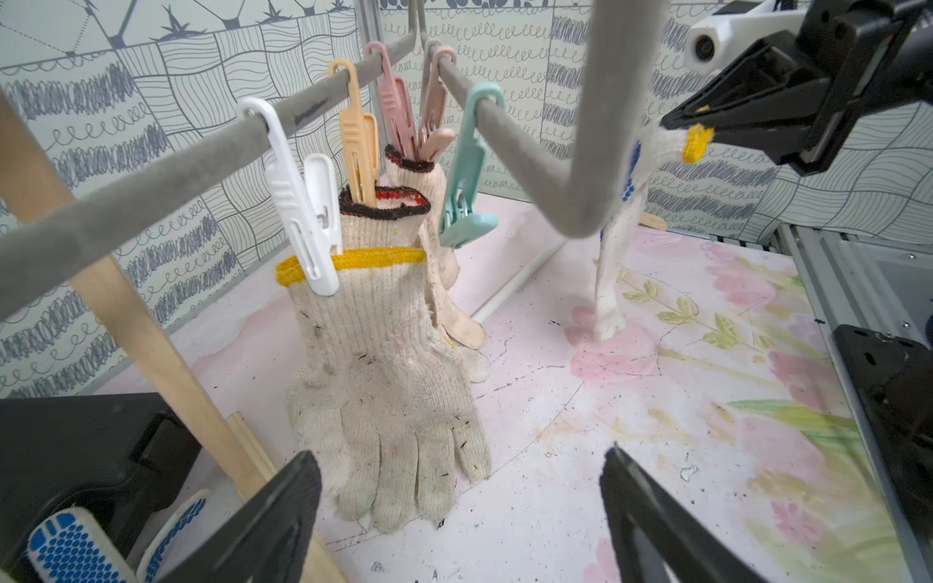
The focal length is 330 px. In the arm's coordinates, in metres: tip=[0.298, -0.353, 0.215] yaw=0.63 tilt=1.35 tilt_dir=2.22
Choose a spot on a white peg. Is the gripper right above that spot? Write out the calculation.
White peg: pixel (298, 202)
Spot straight below the gripper: below the image
Error right in the image ≈ -0.060 m
Error up in the image ≈ 0.077 m
Image right, in the arm's axes = (cos(yaw), sin(yaw)) = (cos(0.63), sin(0.63)) = (0.808, 0.589)
Image up, in the arm's axes = (-sin(yaw), cos(yaw)) = (-0.589, 0.808)
Move = error right · image right + error up · image up = -0.060 · (0.808, 0.589) + 0.077 · (-0.589, 0.808) = (-0.094, 0.027) m
Goal = tip + move = (0.298, -0.353) + (-0.094, 0.027) = (0.204, -0.326) m
Length of the move = √((-0.094)² + 0.027²) = 0.098 m
Lined up (within 0.02 m)? 0.098 ≥ 0.02, so no
